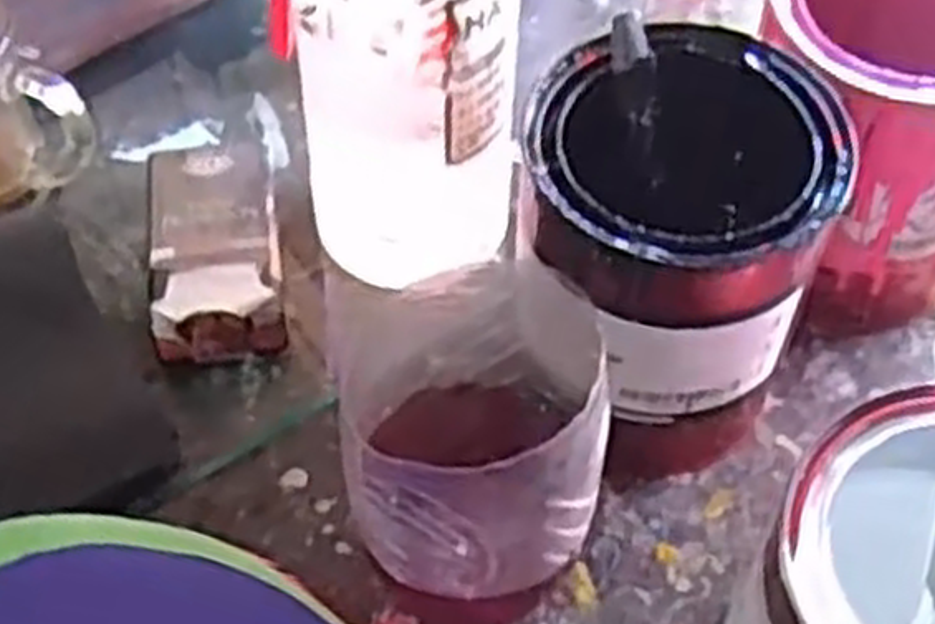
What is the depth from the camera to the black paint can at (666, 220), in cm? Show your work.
Edges: (687, 21), (687, 473)
True span parallel to the image plane ≈ 17.0 cm
Span in pixels = 473 - 21 = 452 px
Focal length ≈ 1280 px
Depth = focal length · true span / span in pixels = 1280 · 17.0 / 452 = 48.1 cm
